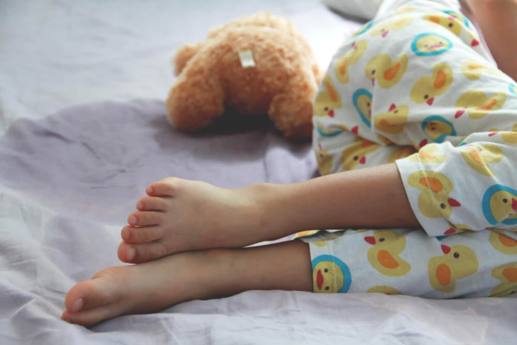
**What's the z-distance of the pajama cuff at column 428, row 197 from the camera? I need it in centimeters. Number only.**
56.0

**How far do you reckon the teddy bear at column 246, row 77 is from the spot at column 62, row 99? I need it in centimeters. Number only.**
26.4

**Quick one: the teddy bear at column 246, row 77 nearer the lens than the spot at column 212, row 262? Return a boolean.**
False

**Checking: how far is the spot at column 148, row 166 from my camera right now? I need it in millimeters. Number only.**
774

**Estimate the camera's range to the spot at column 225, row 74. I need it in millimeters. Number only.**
859

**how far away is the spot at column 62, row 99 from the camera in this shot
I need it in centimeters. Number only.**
89.2

